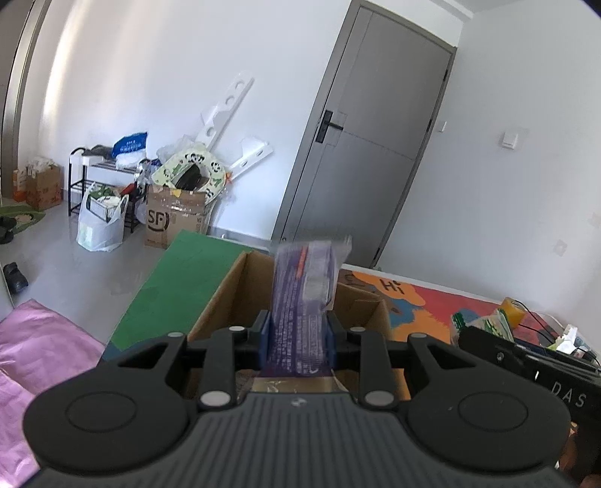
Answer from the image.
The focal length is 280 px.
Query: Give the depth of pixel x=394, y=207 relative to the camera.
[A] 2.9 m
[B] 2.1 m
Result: B
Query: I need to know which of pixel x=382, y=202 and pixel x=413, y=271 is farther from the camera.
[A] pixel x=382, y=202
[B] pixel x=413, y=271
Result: A
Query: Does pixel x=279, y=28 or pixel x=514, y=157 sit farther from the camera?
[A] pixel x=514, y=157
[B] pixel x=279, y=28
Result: B
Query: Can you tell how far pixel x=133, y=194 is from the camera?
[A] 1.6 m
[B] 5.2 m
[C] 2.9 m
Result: A
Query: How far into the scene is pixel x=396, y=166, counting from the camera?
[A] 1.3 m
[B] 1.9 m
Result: B
